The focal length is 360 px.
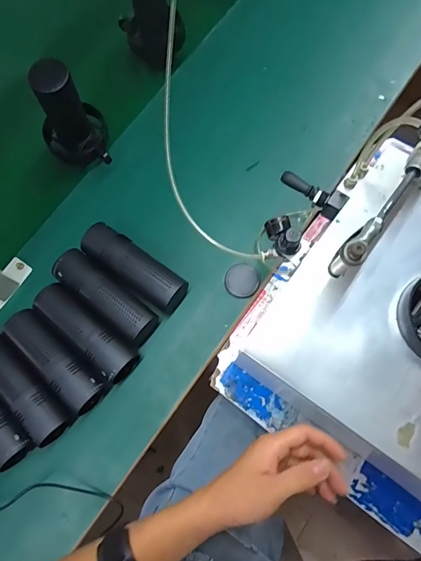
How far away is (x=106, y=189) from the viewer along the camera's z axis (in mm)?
581

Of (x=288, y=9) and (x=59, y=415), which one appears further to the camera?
(x=288, y=9)

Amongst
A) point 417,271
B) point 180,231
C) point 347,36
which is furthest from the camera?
point 347,36

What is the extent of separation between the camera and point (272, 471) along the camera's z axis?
0.323 meters

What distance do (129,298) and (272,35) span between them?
54.2 cm

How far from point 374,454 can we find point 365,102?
21.43 inches

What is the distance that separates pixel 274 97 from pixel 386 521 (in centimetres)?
65.3

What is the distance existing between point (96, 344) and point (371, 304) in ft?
1.104

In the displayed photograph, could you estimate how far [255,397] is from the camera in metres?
0.507

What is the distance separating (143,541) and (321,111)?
655 mm

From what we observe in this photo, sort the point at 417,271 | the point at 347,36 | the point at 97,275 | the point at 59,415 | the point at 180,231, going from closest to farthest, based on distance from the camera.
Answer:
the point at 417,271, the point at 59,415, the point at 97,275, the point at 180,231, the point at 347,36

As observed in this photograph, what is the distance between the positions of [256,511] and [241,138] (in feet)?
1.733

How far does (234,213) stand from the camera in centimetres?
55.4

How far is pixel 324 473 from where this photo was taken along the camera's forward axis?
0.318 metres

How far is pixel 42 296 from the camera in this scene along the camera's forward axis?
0.482 meters

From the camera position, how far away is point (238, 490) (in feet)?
1.039

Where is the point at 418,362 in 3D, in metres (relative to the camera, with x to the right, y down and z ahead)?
(0.203, 0.082, 0.362)

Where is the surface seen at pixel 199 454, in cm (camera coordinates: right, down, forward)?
(-1.6, 24.8, 49.5)

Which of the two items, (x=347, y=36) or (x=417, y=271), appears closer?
(x=417, y=271)

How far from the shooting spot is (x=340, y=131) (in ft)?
2.029

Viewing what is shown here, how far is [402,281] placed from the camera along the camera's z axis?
392mm

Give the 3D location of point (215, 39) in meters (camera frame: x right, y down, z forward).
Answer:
(0.006, -0.424, 0.663)

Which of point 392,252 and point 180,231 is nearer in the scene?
point 392,252
